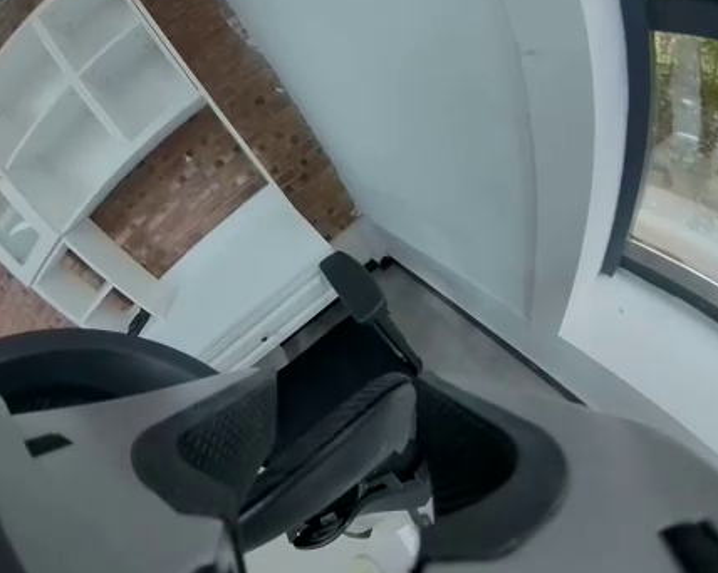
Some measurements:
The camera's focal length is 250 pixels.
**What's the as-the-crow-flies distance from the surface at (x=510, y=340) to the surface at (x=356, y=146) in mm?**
~918 millimeters

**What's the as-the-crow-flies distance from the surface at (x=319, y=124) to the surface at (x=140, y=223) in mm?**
~910 millimeters

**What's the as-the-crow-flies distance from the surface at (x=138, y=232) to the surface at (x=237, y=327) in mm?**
~779 millimeters

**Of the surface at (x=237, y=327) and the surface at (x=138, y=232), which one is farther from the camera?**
the surface at (x=138, y=232)

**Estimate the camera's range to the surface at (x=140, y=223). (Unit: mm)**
~882 millimeters

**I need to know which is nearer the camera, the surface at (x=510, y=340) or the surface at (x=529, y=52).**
the surface at (x=529, y=52)

